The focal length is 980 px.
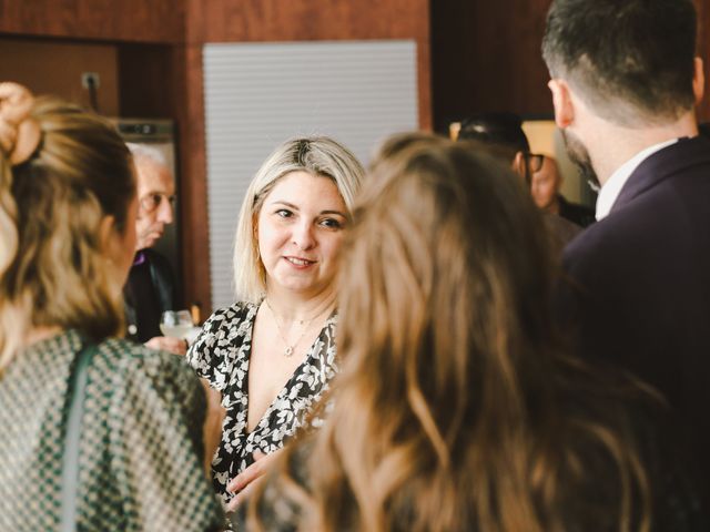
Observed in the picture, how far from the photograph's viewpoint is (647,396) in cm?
117

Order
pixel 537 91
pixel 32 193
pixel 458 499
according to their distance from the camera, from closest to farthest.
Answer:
pixel 458 499 → pixel 32 193 → pixel 537 91

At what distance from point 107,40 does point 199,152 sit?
0.82 meters

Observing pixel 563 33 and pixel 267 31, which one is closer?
pixel 563 33

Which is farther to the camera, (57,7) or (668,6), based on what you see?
(57,7)

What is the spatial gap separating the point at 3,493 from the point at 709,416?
1023mm

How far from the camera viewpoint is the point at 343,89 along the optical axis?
5883mm

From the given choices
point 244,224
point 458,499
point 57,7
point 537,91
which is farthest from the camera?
point 537,91

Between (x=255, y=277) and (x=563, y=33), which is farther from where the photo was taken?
(x=255, y=277)

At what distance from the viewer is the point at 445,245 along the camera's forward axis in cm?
111

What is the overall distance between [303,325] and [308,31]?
371cm

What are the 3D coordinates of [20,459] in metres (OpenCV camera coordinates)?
(-0.45, 0.26, 1.33)

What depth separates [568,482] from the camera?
1.11 metres

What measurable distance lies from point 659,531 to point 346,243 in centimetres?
51

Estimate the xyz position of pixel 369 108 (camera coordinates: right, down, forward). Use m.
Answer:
(0.09, -0.95, 5.91)

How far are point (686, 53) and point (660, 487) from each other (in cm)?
77

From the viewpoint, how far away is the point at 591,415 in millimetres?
1132

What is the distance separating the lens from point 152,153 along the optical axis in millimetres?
4273

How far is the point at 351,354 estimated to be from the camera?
1.17 meters

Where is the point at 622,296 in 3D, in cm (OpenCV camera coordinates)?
(40, 5, 147)

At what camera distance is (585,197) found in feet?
21.5

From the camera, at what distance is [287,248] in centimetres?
247

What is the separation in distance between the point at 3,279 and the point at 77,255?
0.11 meters
